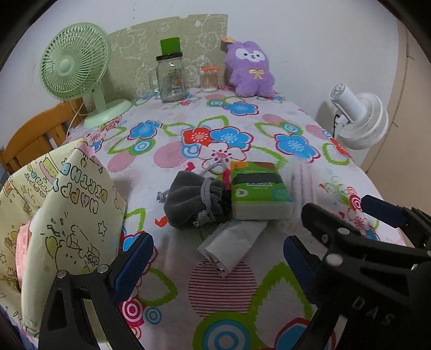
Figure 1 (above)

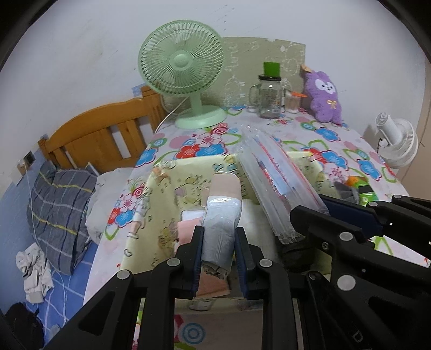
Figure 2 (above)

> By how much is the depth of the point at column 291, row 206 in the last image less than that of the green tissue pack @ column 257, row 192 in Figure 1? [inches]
0.9 inches
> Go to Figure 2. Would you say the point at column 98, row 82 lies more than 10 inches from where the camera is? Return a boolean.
true
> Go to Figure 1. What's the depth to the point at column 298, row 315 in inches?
3.8 inches
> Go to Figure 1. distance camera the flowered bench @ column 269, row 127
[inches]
11.4 inches
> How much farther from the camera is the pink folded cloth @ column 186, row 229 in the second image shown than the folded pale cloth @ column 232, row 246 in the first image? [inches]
2.2 inches
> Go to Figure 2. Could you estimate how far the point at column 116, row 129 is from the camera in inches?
24.5 inches
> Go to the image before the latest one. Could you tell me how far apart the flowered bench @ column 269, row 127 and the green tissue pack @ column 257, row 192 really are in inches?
8.1 inches
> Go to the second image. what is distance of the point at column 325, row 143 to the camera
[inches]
14.4 inches
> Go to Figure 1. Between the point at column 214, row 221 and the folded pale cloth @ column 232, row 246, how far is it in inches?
1.2 inches
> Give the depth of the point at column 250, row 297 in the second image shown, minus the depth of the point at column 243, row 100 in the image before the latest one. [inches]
-12.8 inches
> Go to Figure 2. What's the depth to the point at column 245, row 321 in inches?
5.5 inches
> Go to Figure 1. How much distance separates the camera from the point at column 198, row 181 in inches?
6.0 inches
